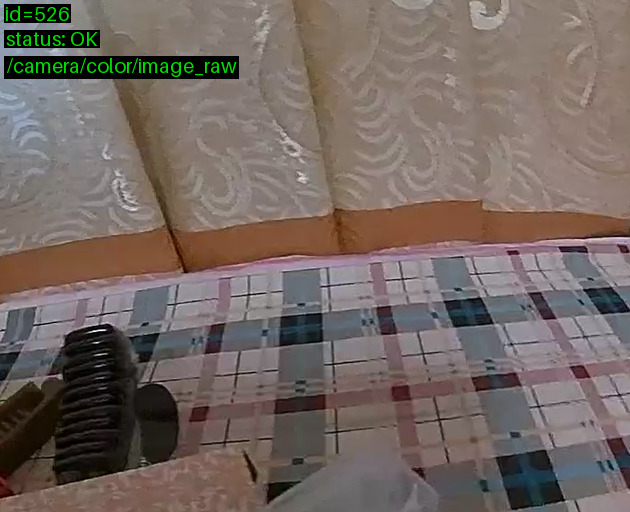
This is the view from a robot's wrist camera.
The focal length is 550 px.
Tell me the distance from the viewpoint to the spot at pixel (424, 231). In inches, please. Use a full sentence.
The z-distance from the camera to the spot at pixel (424, 231) is 13.2 in.
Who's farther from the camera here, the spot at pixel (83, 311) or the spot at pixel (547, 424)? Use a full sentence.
Of the pair the spot at pixel (83, 311) and the spot at pixel (547, 424), the one farther out is the spot at pixel (83, 311).
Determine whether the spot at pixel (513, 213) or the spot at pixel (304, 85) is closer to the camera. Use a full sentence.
Of the two, the spot at pixel (513, 213) and the spot at pixel (304, 85), the one nearest the camera is the spot at pixel (304, 85).
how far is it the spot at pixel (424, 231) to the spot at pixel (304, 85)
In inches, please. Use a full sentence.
Between the spot at pixel (424, 231) and the spot at pixel (304, 85), the distance is 4.5 in.
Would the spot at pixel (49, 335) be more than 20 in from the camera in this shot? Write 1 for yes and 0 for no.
0
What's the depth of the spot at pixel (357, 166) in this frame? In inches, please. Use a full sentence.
The depth at the spot at pixel (357, 166) is 12.4 in.
